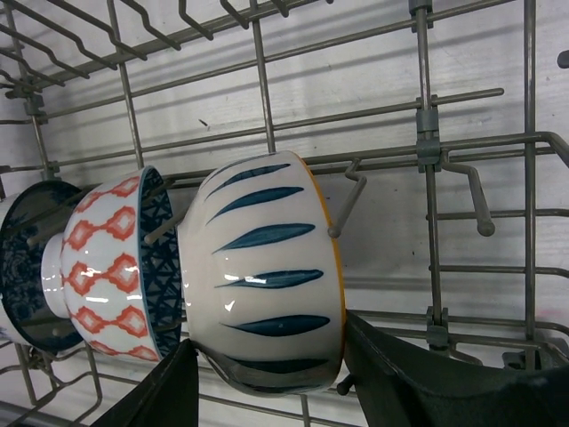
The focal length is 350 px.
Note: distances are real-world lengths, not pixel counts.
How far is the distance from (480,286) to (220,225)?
5.47 inches

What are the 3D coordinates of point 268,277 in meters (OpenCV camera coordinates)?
(-0.008, 0.019, 0.111)

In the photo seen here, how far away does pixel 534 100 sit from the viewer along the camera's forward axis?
14.8 cm

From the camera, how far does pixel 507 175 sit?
0.162 m

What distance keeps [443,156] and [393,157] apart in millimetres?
25

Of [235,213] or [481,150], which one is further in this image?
[481,150]

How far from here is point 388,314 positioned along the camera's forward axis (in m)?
0.192

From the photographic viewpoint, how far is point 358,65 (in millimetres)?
180

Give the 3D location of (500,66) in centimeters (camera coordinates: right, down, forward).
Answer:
(9.5, -7.0, 15.8)

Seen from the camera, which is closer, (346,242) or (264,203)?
(264,203)

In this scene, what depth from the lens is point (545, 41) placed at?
0.147 meters

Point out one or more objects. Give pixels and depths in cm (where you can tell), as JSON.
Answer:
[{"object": "blue-striped bowl", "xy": [267, 267], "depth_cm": 11.2}, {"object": "red-patterned bowl", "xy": [107, 267]}]

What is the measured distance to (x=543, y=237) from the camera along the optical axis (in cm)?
16.0

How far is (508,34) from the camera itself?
0.155m

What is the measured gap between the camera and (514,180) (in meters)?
0.162

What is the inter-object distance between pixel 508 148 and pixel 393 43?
0.074 meters
